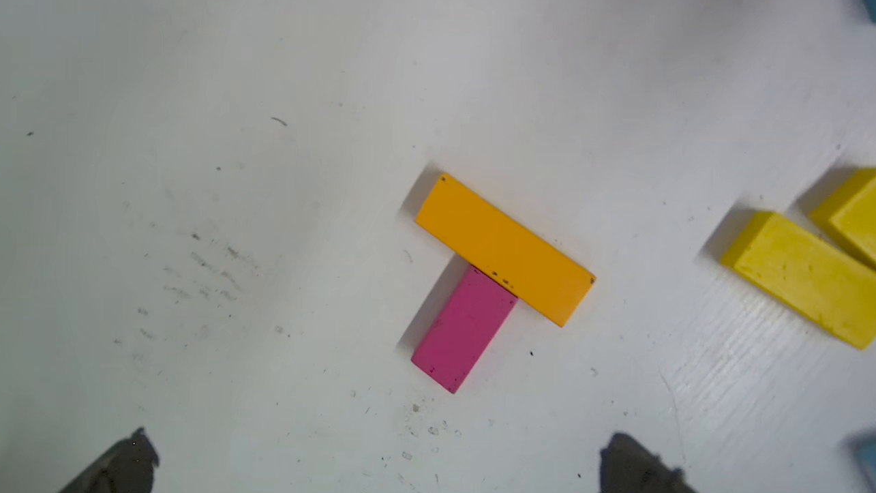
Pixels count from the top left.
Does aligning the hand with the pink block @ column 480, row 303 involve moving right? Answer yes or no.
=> yes
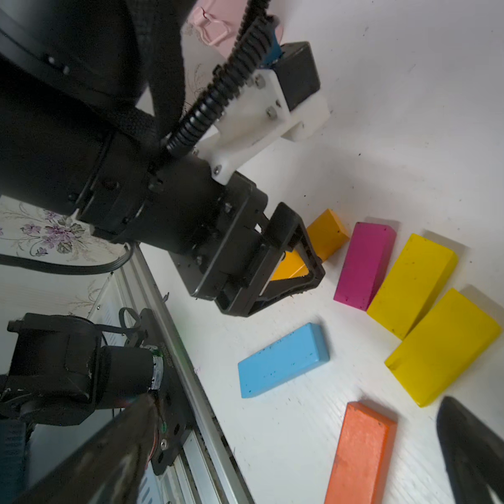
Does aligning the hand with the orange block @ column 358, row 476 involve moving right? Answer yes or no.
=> yes
